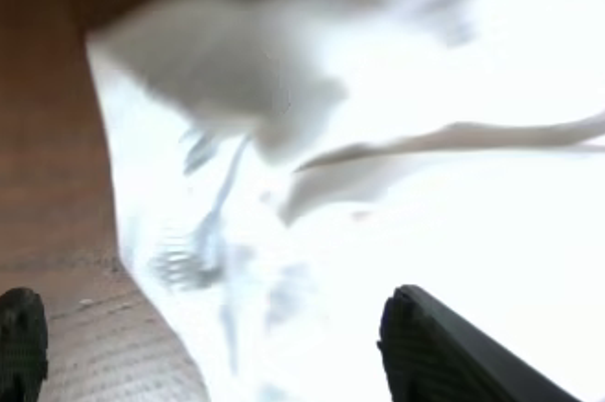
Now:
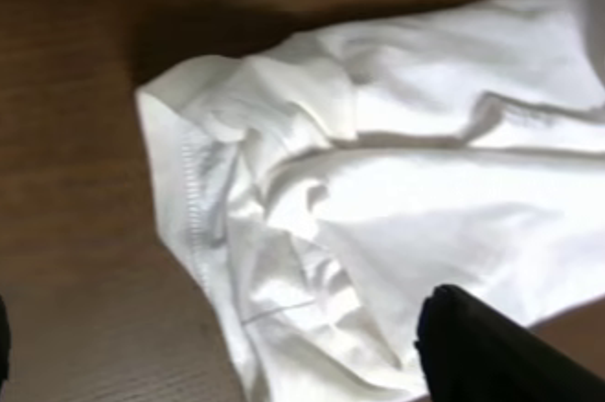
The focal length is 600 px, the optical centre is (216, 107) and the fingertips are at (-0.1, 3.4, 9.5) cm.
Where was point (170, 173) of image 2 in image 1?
[138, 173]
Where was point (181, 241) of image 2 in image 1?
[152, 274]
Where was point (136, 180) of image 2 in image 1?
[91, 180]
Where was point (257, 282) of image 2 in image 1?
[266, 337]
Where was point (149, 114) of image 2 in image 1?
[106, 80]
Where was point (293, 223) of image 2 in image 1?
[321, 253]
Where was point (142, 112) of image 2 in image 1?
[96, 74]
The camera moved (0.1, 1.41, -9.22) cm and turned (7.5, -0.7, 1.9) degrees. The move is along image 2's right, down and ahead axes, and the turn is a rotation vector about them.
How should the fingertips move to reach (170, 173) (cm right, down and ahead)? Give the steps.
Same point in image 1: (138, 173)
Lens distortion: small
Without the rotation = (138, 173) rotated by (-7.5, 0.7, -1.9) degrees = (147, 256)
Shift in y = 256 - 173 = 83 px
Pixels from centre = 256 - 107 = 149 px
Depth = (focal length × move down - pixels from centre × move ahead) / shift = (600 × 1.41 - 149 × (-9.22)) / 83 = (846 - (-1373.78)) / 83 = 2219.78 / 83 = 26.7 cm
Right of the camera = (x - centre x) × depth / focal length = (170 - 216) × 26.7 / 600 = -2.0 cm
Down from the camera = (y - centre y) × depth / focal length = (173 - 107) × 26.7 / 600 = 2.9 cm
Offset = (right, down, depth) - fingertips = (-2.0, 2.9, 26.7) - (-0.1, 3.4, 9.5) = (-1.9, -0.5, 17.2) cm
Is that point where the fingertips would close? no
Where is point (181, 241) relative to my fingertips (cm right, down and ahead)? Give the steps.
Same point in image 1: (152, 274)
Lens distortion: small
Without the rotation = (152, 274) rotated by (-7.5, 0.7, -1.9) degrees = (164, 364)
Shift in y = 364 - 241 = 123 px
Pixels from centre = 364 - 107 = 257 px
Depth = (focal length × move down - pixels from centre × move ahead) / shift = (600 × 1.41 - 257 × (-9.22)) / 123 = (846 - (-2369.54)) / 123 = 3215.54 / 123 = 26.1 cm
Right of the camera = (x - centre x) × depth / focal length = (181 - 216) × 26.1 / 600 = -1.5 cm
Down from the camera = (y - centre y) × depth / focal length = (241 - 107) × 26.1 / 600 = 5.8 cm
Offset = (right, down, depth) - fingertips = (-1.5, 5.8, 26.1) - (-0.1, 3.4, 9.5) = (-1.4, 2.4, 16.6) cm
Is that point where the fingertips would close? no
